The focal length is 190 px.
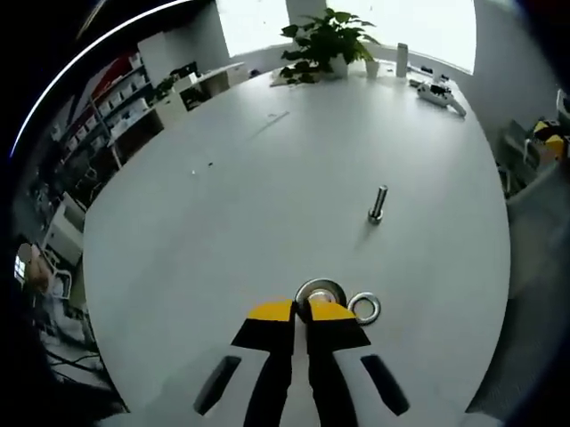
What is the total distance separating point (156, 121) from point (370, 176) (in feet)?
10.315

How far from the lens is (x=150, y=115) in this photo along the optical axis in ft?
6.262

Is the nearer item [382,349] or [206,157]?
[382,349]

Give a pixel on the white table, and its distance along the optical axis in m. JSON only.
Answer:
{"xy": [223, 222], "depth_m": 0.264}

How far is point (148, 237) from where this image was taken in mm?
270

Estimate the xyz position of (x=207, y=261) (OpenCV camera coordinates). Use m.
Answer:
(-0.122, 0.059, 0.230)

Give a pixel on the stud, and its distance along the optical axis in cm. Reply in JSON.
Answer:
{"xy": [378, 205], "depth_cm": 20.4}

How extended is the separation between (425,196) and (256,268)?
0.263 metres

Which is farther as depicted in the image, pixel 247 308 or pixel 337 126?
pixel 337 126

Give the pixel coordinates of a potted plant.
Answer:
(321, 42)

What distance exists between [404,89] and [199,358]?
3.223 feet

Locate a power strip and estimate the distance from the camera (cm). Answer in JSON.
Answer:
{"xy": [438, 96], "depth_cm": 44.2}

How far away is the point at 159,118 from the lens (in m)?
1.820

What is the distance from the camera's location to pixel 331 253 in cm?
21.5

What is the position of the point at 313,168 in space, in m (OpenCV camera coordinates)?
(0.027, -0.080, 0.304)

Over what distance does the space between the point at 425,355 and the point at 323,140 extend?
0.383 metres

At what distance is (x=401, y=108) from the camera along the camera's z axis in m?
0.434

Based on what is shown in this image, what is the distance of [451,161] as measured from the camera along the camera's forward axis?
0.928 feet

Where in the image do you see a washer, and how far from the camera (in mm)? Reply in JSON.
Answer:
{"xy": [321, 292], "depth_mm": 118}

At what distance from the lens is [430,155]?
29.7 cm

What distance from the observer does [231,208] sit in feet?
0.912

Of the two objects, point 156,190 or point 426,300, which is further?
point 156,190
